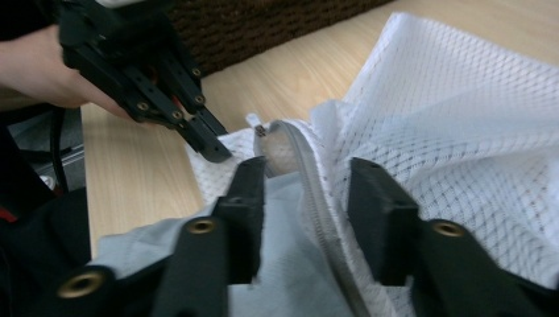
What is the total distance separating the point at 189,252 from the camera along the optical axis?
0.060m

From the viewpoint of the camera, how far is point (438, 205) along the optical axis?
0.182 m

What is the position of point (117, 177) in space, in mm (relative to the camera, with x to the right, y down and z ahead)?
(-160, 19, 283)

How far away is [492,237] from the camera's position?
0.176m

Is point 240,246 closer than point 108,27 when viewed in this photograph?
Yes

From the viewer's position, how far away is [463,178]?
193 mm

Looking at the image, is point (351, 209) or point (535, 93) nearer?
point (351, 209)

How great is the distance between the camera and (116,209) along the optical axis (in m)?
0.261

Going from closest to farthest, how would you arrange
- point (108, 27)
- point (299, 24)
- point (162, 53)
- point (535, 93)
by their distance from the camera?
point (108, 27) → point (162, 53) → point (535, 93) → point (299, 24)

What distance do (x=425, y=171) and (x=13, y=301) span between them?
1.271 ft

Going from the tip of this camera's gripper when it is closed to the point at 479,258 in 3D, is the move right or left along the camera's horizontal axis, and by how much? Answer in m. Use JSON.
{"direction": "right", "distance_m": 0.033}

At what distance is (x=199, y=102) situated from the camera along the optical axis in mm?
214

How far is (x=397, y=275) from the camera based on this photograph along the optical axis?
7.5 cm

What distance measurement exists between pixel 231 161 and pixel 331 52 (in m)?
0.203

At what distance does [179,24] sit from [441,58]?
26.5cm

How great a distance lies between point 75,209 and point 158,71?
0.249 meters

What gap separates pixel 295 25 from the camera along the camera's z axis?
0.353 metres

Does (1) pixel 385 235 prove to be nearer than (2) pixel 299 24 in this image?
Yes

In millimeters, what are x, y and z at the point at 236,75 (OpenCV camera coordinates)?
(-51, -99, 345)

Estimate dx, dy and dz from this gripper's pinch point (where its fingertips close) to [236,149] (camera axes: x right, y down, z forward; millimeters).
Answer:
(-41, -13, 108)

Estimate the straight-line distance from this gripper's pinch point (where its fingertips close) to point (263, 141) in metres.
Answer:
0.120

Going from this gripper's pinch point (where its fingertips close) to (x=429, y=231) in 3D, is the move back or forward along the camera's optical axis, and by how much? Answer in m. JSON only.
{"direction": "back", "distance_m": 0.044}

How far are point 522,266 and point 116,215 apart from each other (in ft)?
0.999

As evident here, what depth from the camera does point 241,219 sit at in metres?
0.073

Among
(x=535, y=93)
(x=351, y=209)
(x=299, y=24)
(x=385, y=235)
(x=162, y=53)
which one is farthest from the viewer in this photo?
(x=299, y=24)

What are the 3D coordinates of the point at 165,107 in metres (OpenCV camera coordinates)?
(-0.079, -0.035, 0.198)
